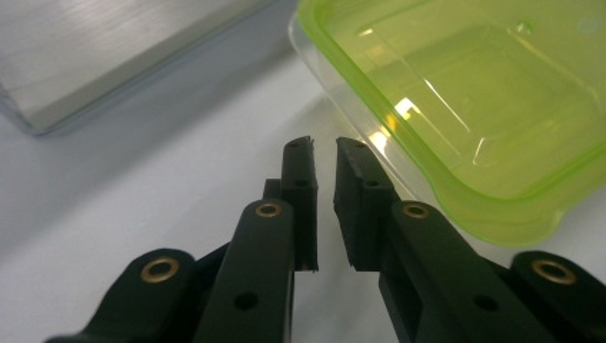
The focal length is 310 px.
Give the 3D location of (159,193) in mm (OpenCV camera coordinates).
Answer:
(-61, 9, 131)

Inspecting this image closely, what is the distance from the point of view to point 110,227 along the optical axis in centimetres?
12.4

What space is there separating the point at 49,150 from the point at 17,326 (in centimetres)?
7.3

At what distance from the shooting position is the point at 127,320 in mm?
49

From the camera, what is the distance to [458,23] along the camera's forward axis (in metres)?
0.183

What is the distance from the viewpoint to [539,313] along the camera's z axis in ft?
0.180

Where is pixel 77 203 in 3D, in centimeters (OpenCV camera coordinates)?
(-9.4, 1.3, 12.8)

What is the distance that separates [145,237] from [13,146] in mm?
80

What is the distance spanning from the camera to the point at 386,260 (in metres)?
0.080

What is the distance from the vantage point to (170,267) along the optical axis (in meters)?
0.061

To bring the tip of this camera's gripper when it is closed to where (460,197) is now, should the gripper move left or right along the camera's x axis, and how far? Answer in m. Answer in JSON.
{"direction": "right", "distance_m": 0.052}

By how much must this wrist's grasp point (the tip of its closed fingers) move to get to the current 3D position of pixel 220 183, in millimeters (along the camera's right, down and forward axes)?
(-45, 3, 23)

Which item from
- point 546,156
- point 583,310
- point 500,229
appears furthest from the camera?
point 546,156

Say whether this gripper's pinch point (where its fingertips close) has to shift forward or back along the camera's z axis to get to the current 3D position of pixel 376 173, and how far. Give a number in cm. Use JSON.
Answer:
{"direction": "back", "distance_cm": 2.6}

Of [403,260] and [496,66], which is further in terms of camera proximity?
[496,66]

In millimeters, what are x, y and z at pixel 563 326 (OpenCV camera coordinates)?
(43, 25, 50)

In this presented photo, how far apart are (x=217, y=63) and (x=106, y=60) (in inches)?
2.03

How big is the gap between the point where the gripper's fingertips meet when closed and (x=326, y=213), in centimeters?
1.9

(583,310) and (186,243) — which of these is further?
(186,243)

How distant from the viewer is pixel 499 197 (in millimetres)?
125

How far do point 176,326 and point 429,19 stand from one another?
200 millimetres

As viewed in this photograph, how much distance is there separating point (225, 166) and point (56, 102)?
7.8 centimetres

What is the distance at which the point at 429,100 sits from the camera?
0.516 feet

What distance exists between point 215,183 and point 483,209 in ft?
0.361

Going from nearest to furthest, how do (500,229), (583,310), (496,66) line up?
(583,310) < (500,229) < (496,66)

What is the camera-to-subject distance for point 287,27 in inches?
7.04
